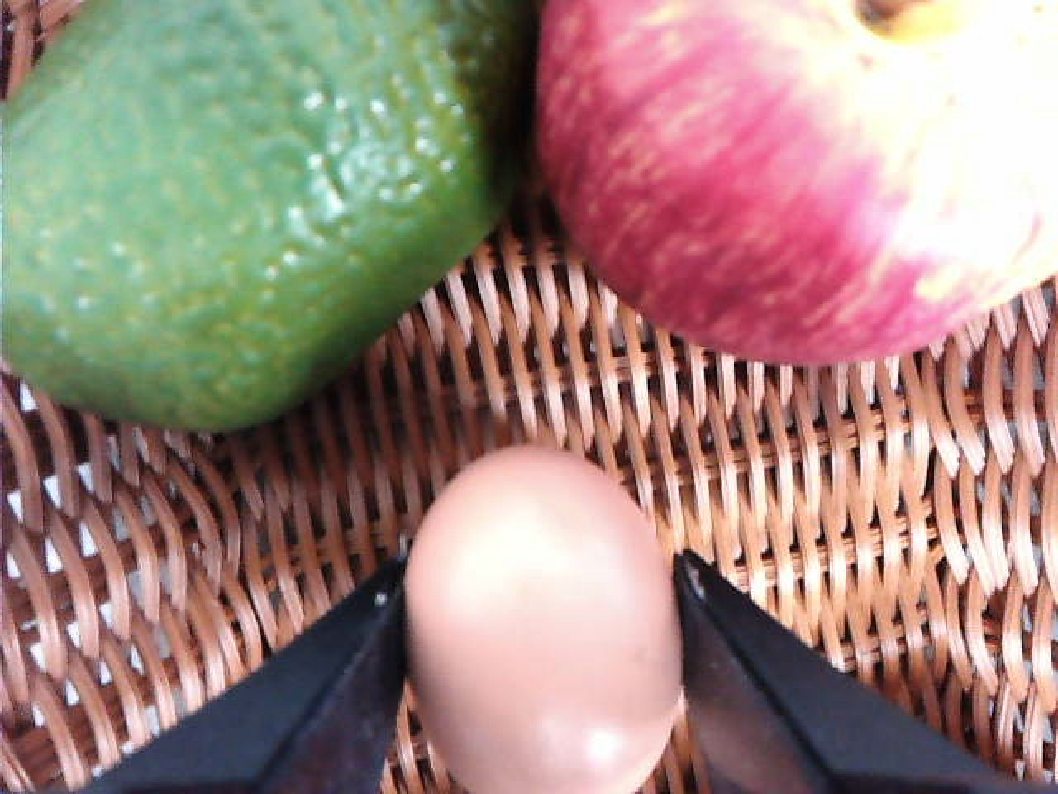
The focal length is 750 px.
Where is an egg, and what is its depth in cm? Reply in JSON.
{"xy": [546, 619], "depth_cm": 10.3}
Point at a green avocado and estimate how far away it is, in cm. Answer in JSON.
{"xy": [243, 181], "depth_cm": 8.0}
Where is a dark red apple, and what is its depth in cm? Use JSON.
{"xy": [805, 181], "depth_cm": 6.7}
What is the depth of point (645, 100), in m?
0.069
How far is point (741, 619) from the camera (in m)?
0.101
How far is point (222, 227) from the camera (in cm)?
8.1
